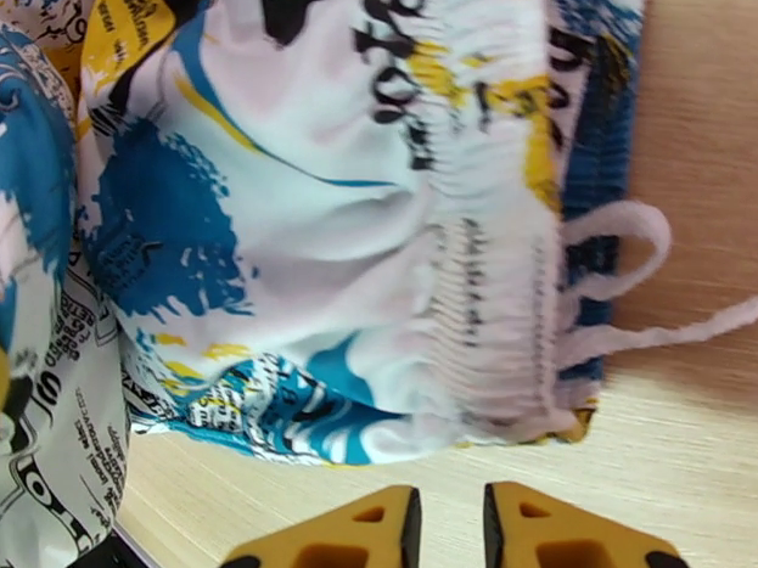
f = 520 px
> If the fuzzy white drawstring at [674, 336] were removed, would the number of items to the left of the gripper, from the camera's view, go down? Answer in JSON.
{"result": "no"}
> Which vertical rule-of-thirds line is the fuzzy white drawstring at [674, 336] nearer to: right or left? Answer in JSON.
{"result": "right"}
